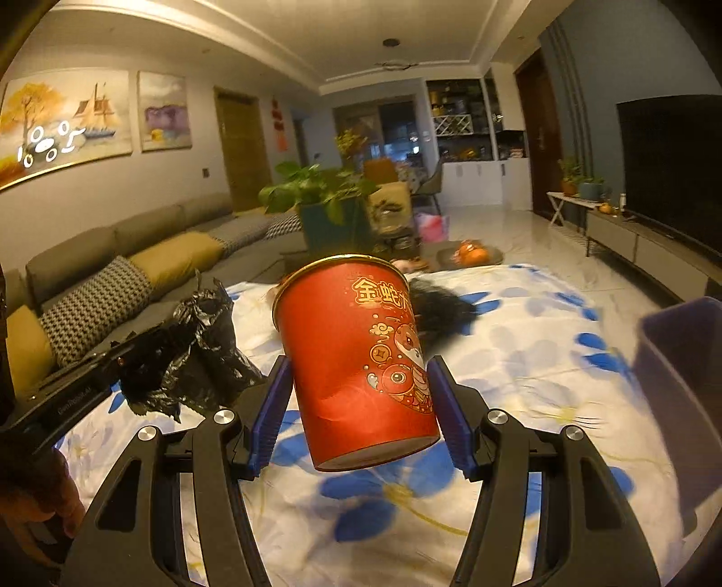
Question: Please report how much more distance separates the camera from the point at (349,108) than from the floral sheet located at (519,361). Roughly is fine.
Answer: by 4.0 meters

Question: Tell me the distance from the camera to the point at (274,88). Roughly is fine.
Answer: Maybe 3.1 meters.

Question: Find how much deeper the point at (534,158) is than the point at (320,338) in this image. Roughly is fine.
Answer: 3.0 meters more distance.

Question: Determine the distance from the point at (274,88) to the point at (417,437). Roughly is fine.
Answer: Estimated: 4.6 meters.

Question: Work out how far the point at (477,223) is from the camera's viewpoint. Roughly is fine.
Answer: It's about 3.2 meters away.

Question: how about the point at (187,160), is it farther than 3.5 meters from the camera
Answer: nope

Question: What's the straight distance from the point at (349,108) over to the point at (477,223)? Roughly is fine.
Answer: ~3.2 meters

